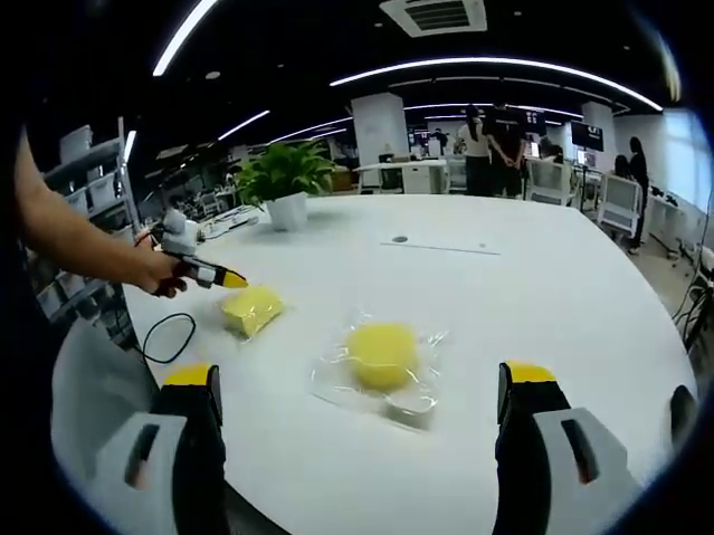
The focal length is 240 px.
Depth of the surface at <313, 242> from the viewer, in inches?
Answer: 27 in.
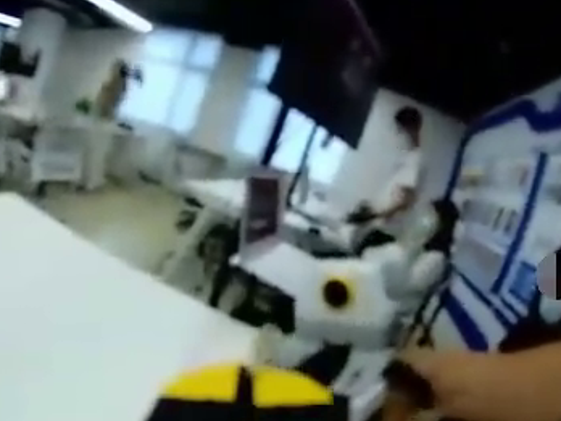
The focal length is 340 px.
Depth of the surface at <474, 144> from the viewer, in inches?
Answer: 134 in.
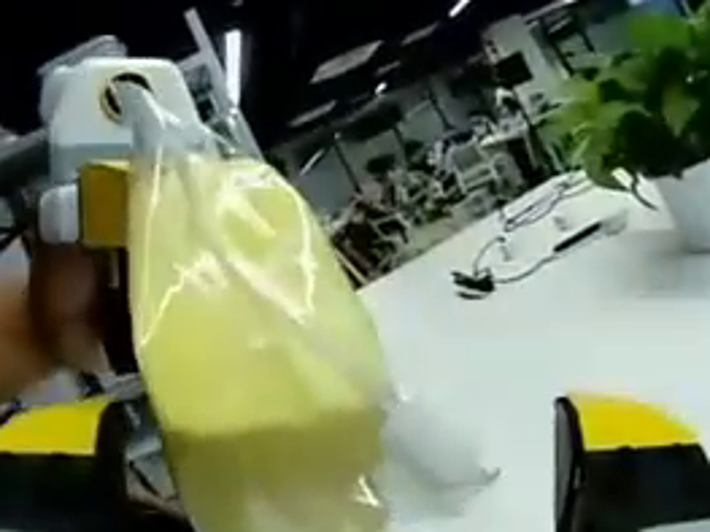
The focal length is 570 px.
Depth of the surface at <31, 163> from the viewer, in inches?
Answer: 87 in.
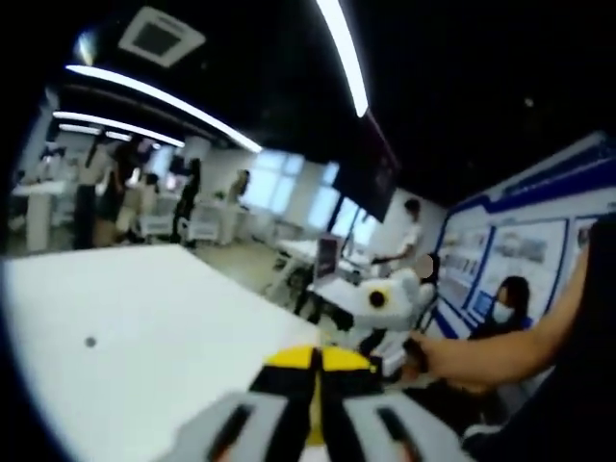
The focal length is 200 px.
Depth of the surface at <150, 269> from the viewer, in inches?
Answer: 25 in.
